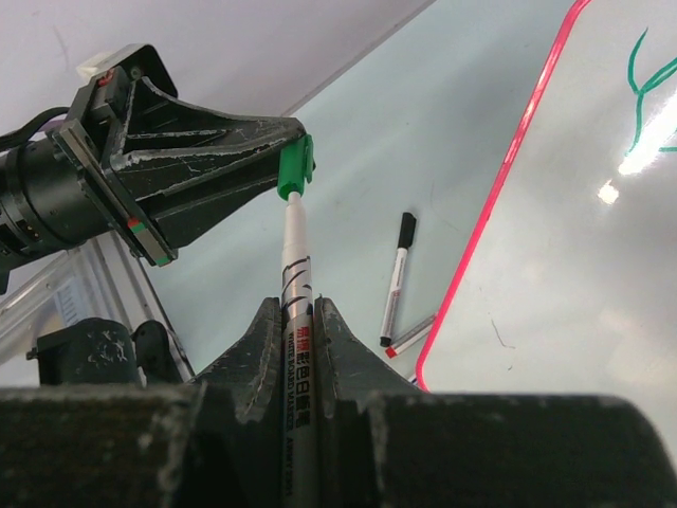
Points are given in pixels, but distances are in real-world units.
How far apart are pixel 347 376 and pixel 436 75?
21.83 inches

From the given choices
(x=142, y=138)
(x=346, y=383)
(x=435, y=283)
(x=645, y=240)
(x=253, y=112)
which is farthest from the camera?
(x=253, y=112)

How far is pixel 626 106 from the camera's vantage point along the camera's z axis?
0.790 ft

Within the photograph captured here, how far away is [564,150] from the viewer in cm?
26.6

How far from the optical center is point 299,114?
616mm

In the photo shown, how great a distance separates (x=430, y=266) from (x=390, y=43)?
0.347 metres

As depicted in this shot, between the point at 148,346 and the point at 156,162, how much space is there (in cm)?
35.4

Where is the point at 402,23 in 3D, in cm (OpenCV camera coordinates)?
(8.9, -32.7, 65.3)

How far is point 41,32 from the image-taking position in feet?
1.485

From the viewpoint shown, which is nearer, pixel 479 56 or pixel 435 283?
pixel 435 283

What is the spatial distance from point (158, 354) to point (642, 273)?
433mm

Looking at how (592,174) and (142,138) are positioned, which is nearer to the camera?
(142,138)

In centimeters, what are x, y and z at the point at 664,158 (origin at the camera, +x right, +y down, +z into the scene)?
(16.0, -4.7, 23.6)

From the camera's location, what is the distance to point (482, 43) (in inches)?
22.40

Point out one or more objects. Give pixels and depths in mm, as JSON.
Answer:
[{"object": "white-barrelled marker", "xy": [295, 255], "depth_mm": 148}]

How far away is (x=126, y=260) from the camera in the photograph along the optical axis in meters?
0.584

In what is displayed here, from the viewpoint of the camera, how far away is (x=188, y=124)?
0.757 feet

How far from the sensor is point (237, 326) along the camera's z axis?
48.3 centimetres
